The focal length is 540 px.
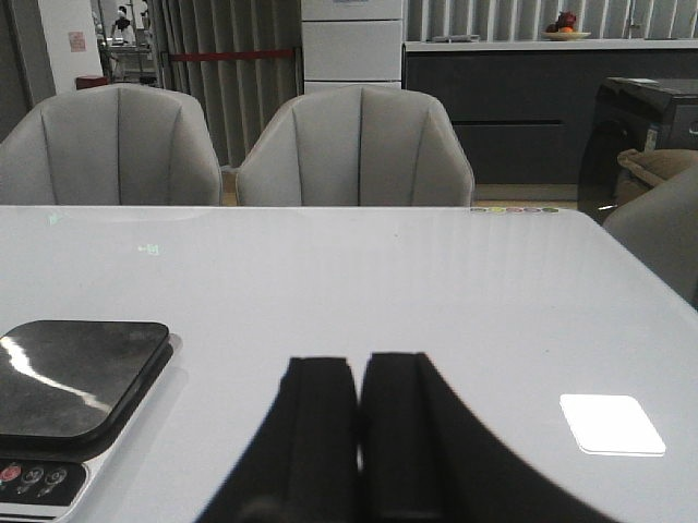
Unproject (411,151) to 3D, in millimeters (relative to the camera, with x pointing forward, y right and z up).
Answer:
(1130, 139, 204)

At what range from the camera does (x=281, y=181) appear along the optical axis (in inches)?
45.04

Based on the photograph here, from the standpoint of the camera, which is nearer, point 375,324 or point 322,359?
point 322,359

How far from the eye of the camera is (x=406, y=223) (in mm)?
813

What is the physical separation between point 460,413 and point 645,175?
1654 mm

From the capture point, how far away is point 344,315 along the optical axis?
0.55 metres

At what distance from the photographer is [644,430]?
0.39 metres

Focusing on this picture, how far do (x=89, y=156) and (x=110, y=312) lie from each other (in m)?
0.75

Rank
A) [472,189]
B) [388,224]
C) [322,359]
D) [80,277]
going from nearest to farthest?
1. [322,359]
2. [80,277]
3. [388,224]
4. [472,189]

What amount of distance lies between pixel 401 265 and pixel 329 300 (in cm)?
12.6

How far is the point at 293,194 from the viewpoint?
1163mm

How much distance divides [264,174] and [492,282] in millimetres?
636

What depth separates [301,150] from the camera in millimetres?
1164

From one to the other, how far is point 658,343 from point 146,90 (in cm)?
109.4

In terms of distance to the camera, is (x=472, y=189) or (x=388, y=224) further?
(x=472, y=189)

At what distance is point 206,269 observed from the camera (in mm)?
665

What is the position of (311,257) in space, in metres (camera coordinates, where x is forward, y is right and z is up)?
(0.694, -0.044, -0.011)

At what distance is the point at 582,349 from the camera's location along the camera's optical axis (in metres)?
0.49

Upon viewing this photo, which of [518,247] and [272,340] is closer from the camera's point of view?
[272,340]

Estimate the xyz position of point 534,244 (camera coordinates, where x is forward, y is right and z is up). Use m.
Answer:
(0.726, 0.255, 0.006)

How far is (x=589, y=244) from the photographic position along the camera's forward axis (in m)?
0.72

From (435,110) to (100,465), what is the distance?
957mm

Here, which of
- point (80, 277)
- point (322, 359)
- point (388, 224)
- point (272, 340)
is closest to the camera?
point (322, 359)
